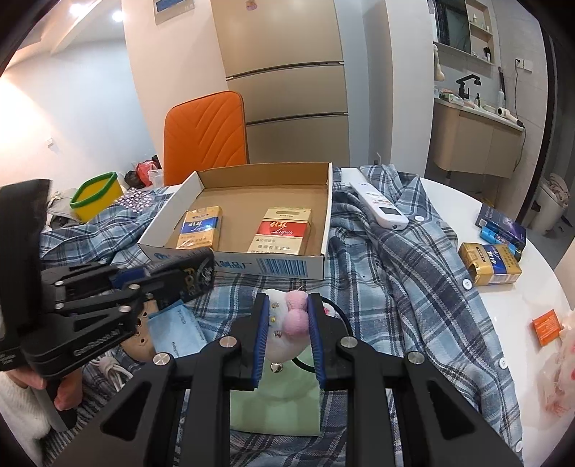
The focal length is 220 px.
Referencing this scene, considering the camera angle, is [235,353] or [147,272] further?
[147,272]

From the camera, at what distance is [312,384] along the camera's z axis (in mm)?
140

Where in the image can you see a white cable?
(111, 371)

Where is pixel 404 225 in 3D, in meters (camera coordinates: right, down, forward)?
(0.133, -0.010, 0.227)

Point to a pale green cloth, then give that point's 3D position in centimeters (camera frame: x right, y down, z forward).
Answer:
(273, 407), at (-1.0, 12.8, 12.7)

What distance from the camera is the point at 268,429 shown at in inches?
4.46

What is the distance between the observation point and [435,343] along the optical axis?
5.26 inches

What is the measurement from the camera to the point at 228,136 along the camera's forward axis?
546mm

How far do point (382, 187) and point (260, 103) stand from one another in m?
0.793

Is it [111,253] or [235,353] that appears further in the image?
[111,253]

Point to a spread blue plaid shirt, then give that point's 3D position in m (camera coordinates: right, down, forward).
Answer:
(396, 287), at (0.103, 0.051, 0.188)

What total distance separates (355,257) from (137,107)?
3690 millimetres

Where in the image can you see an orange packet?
(546,325)

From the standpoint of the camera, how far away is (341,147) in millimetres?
993

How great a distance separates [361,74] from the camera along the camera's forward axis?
1128mm

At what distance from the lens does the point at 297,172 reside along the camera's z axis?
13.45 inches

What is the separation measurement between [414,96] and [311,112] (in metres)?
0.549

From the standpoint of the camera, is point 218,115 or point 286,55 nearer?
point 218,115

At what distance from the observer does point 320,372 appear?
0.220ft

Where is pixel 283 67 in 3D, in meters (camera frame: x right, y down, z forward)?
(-0.016, -0.711, 0.755)

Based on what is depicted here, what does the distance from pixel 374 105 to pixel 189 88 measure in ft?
4.147
